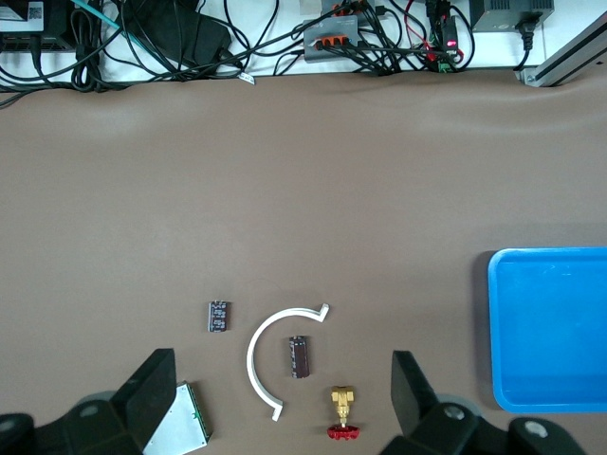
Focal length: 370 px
How far forward, along the gripper's axis, is the white curved strip located at (294, 312) from the tips of the jaws in inches? Number only.
16.7
